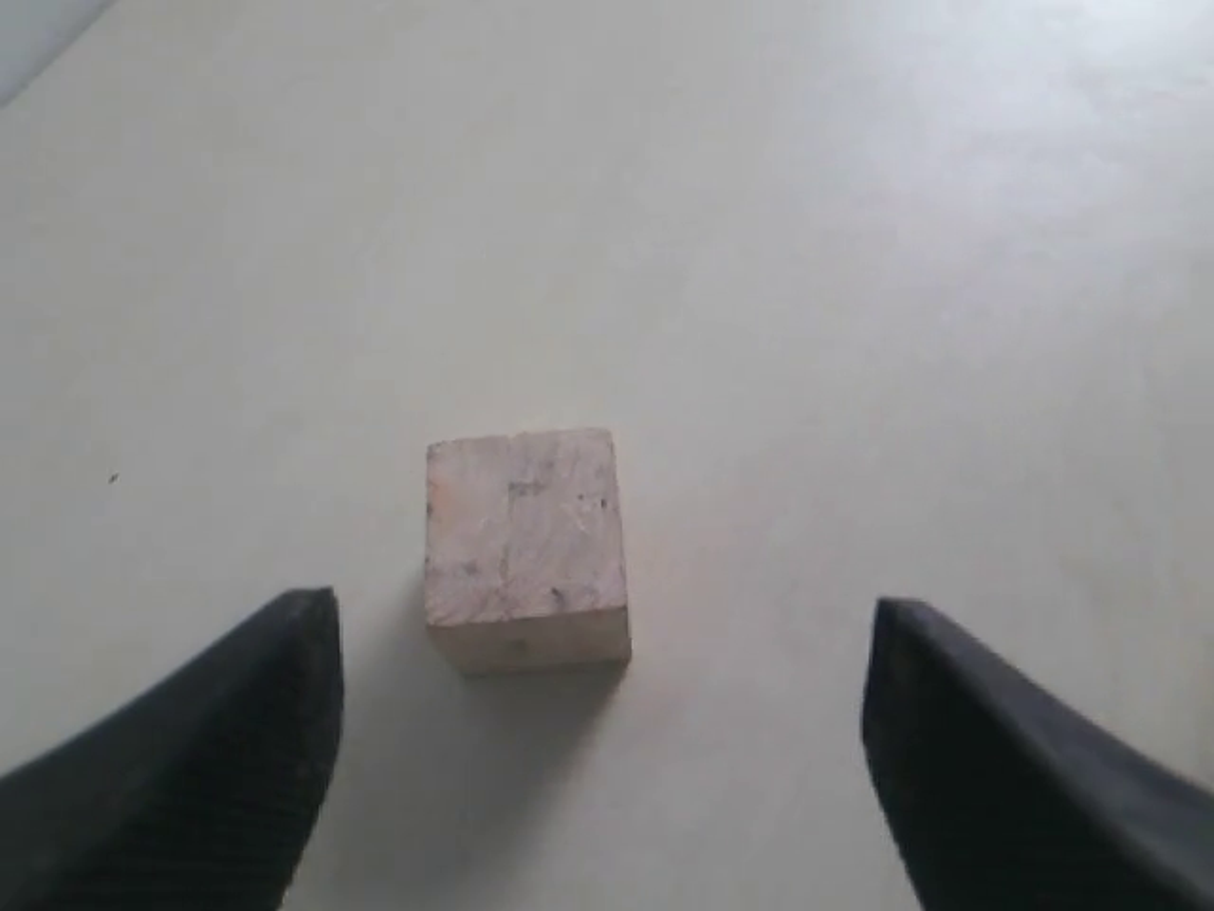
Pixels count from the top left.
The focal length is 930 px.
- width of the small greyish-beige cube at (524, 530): 37 millimetres
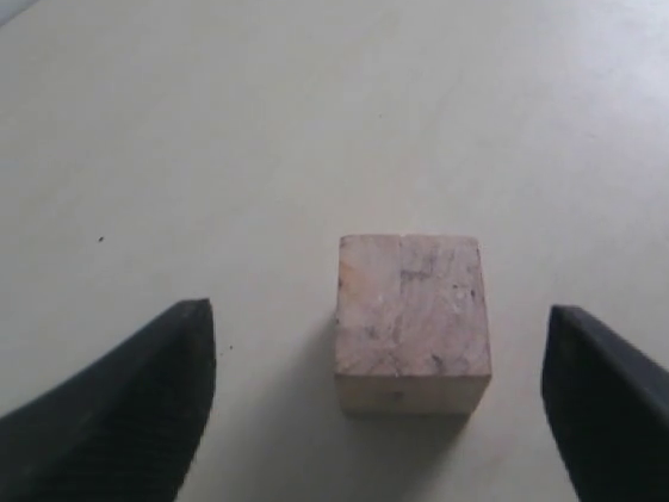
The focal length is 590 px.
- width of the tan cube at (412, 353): 38 millimetres
